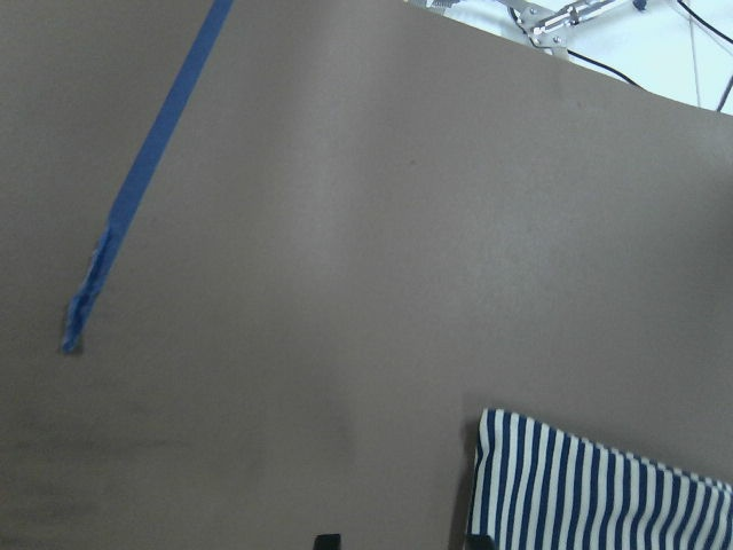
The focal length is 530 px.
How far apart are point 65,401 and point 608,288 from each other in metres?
0.255

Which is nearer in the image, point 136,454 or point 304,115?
point 136,454

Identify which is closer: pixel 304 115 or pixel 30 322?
pixel 30 322

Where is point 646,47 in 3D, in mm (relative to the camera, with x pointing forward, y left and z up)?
(542, -285, 236)

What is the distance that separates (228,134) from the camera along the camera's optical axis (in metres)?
0.259

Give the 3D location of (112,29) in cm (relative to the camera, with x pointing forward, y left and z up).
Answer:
(26.8, 12.8, 12.5)

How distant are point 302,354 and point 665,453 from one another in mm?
177

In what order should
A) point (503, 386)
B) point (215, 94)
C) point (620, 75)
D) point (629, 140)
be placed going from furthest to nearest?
point (620, 75) → point (629, 140) → point (215, 94) → point (503, 386)

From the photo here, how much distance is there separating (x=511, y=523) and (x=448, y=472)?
32 mm

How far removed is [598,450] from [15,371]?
0.789 ft

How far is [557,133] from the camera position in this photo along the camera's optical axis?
312mm

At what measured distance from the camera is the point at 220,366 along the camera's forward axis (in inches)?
8.53

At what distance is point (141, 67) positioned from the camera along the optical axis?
0.862 feet

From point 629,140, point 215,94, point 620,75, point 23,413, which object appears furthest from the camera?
point 620,75

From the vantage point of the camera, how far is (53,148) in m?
0.236

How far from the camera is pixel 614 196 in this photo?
11.96 inches

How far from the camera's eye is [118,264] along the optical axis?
0.223 metres

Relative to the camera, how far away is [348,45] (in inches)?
11.81

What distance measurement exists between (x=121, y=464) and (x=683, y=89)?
58.4 centimetres

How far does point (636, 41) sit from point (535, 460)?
49.1 centimetres

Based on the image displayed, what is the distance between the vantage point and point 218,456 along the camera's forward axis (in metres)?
0.204

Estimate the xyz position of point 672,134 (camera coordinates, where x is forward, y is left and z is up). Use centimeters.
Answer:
(33.5, -19.3, 9.1)

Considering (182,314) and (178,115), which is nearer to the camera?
(182,314)
